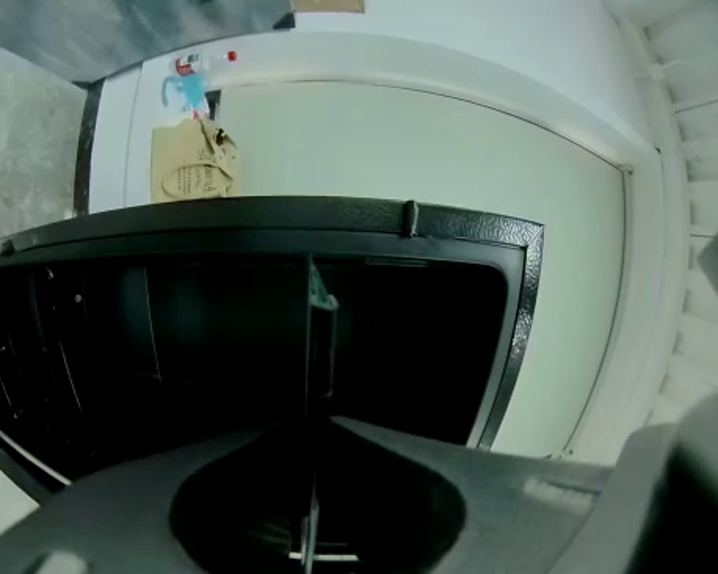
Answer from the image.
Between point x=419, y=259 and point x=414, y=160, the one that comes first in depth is point x=419, y=259.
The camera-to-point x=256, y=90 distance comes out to 0.66 m.
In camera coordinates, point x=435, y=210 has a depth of 0.14 m.
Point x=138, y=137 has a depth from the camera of 0.44 m.
